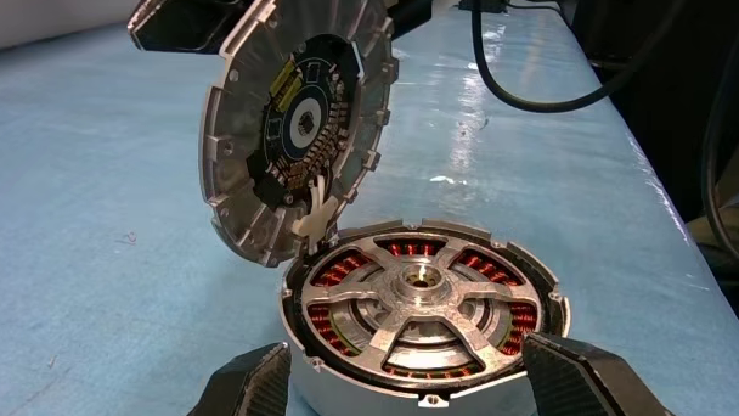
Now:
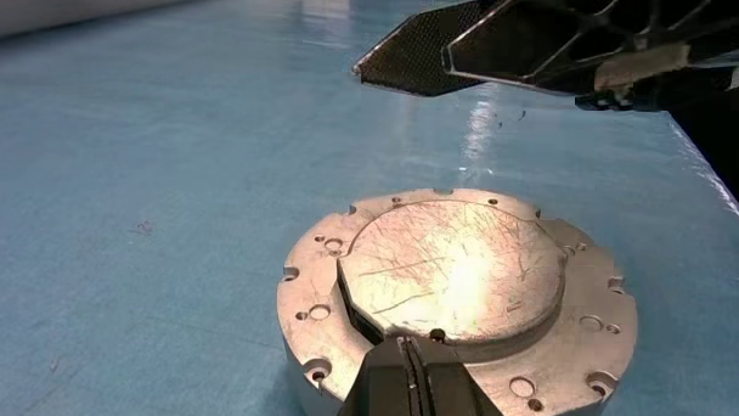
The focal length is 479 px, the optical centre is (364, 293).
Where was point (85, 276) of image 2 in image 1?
[77, 283]
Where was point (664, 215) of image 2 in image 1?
[604, 218]
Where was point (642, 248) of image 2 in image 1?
[579, 249]
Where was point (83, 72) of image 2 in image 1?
[69, 87]
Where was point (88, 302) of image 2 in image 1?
[79, 306]
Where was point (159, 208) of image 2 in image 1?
[143, 220]
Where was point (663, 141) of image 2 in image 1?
[613, 148]
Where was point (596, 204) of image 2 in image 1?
[543, 209]
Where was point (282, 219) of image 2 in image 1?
hidden
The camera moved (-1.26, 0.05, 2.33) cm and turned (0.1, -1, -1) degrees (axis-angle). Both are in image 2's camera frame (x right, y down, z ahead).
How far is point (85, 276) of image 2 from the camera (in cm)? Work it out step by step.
In image 1: (77, 283)
Lens distortion: small
Corrected for the turn = (77, 283) rotated by (-0.1, 1, 1) degrees = (88, 279)
Shift in x = 88 − 85 = 3 px, too small to triangulate
Depth ≈ 18.1 cm
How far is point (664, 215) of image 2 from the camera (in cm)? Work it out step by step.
In image 1: (604, 218)
Lens distortion: small
Corrected for the turn = (604, 218) rotated by (-0.1, 1, 1) degrees = (616, 222)
Shift in x = 616 − 664 = -48 px
Pixels from centre = 616 − 364 = 252 px
Depth = (focal length × move right − pixels from centre × move ahead) ÷ shift = (479 × (-1.26) − 252 × 2.33) ÷ (-48) = (-603.54 − 587.16) ÷ (-48) = -1190.7 ÷ (-48) = 24.8 cm
